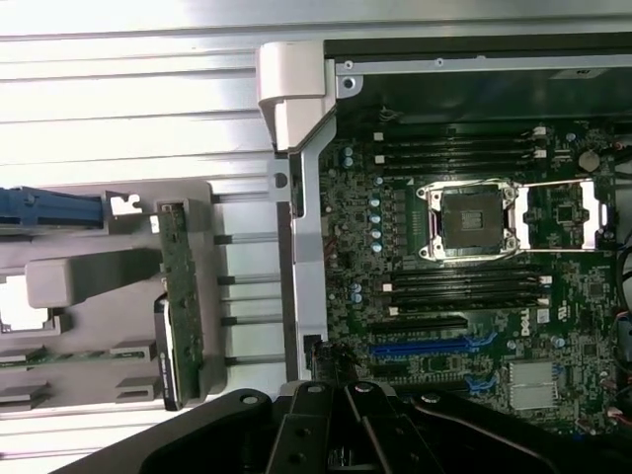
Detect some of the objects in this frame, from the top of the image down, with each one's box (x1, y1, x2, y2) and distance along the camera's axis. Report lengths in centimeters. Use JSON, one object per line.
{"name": "green computer motherboard", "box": [320, 120, 617, 434], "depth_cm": 36.3}
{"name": "blue plastic part", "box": [0, 187, 105, 229], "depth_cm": 23.6}
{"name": "green memory module", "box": [154, 203, 202, 411], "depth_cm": 30.5}
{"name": "blue plastic part", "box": [369, 332, 497, 357], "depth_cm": 36.2}
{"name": "blue plastic part", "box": [464, 374, 498, 394], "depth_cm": 35.8}

